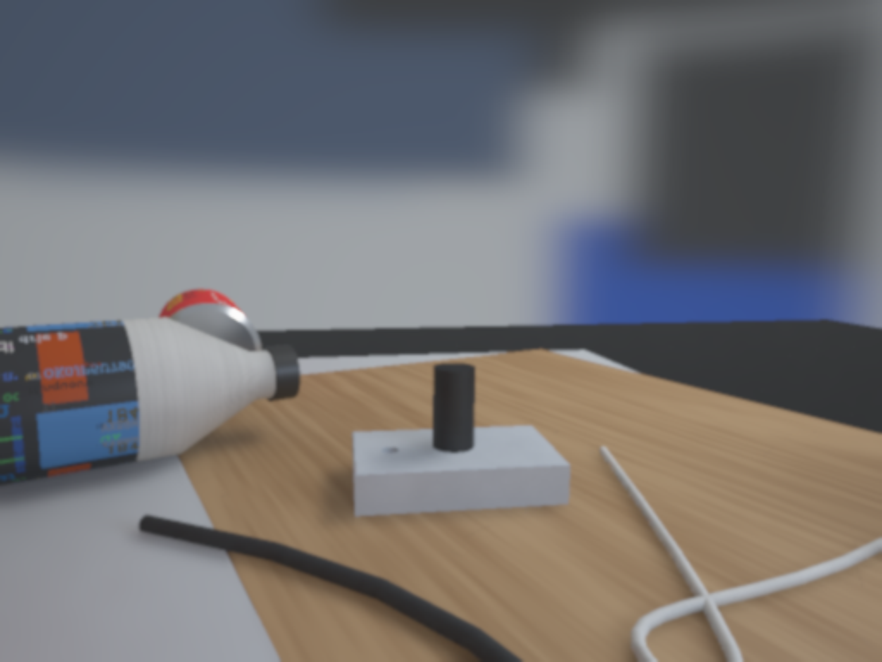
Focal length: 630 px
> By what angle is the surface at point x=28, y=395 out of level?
about 72°
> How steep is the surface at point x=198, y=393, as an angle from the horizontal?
about 87°
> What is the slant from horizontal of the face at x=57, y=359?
about 48°
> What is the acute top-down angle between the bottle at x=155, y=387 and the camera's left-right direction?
about 35°
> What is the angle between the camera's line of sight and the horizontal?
about 9°
